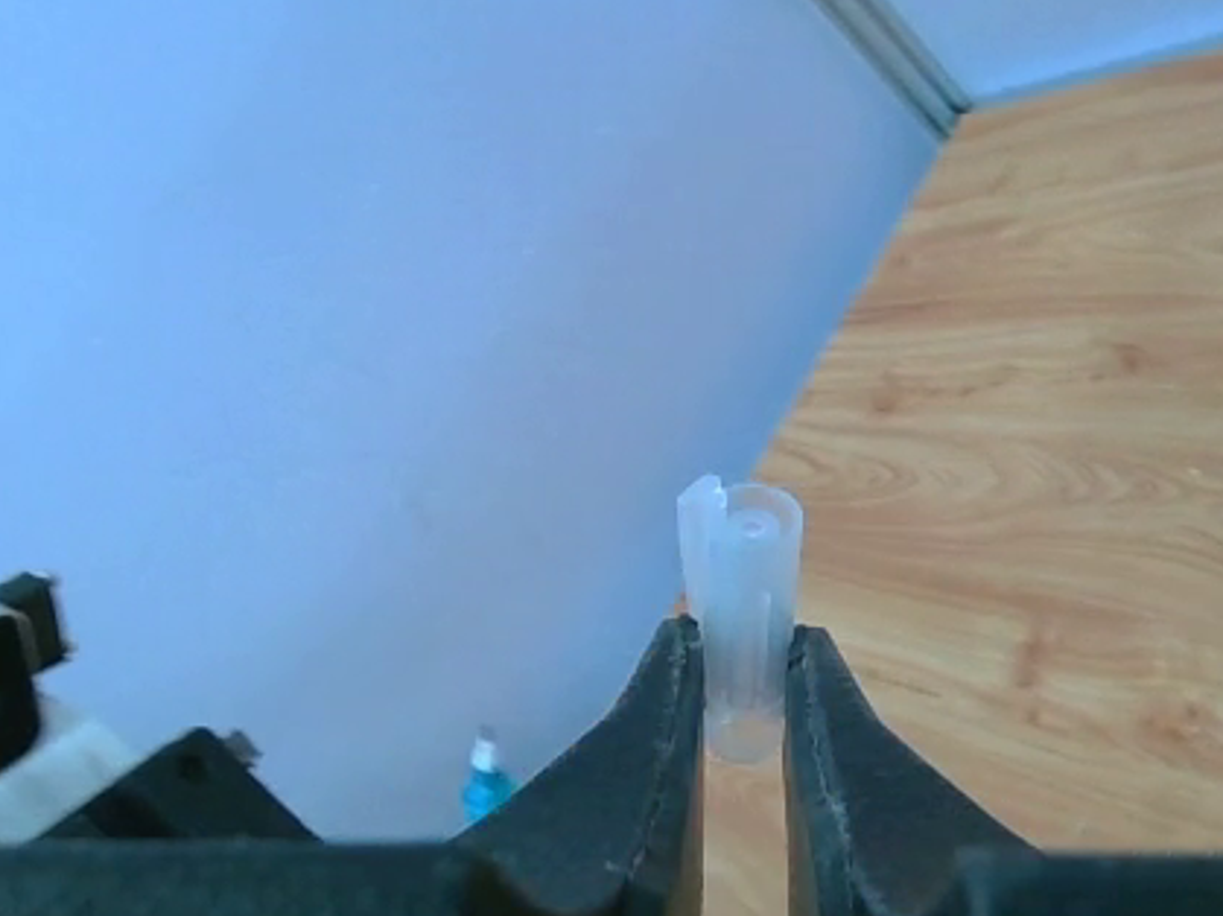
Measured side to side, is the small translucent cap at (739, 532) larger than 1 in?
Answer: No
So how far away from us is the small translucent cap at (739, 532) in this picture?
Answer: 5.1 in
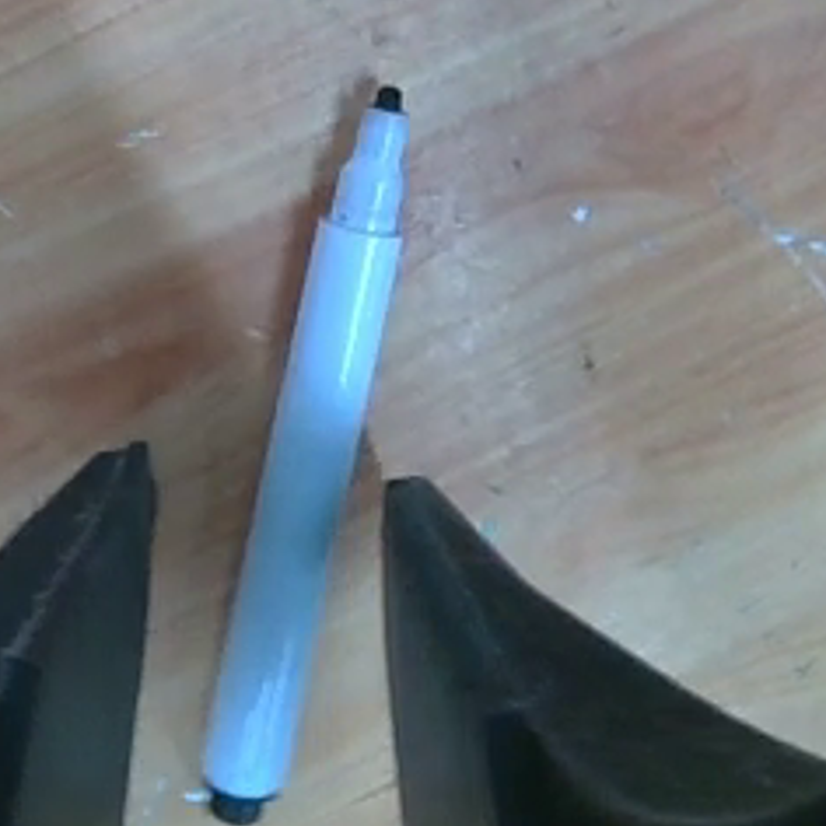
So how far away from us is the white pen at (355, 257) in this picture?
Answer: 5.6 in
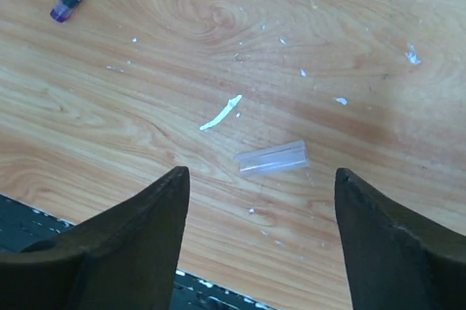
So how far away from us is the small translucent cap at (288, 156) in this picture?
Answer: 8.5 in
